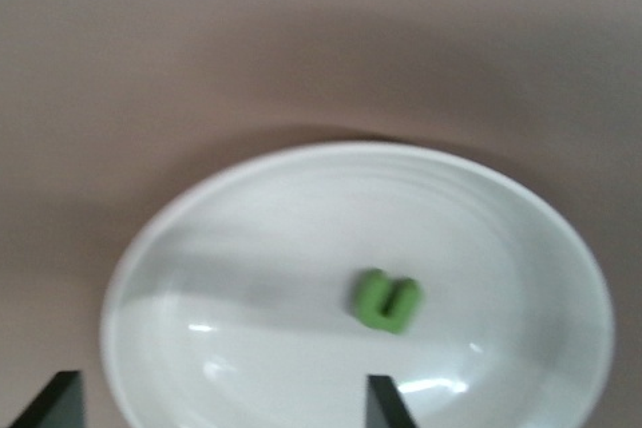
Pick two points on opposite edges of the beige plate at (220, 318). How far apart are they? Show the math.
True span ~ 19.5 cm
Edges: (108, 382), (598, 269)
Span in the image = sqrt((598 - 108)**2 + (382 - 269)**2) = 503 px
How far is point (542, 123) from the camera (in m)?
0.185
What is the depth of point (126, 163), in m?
0.202
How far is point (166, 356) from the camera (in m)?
0.228
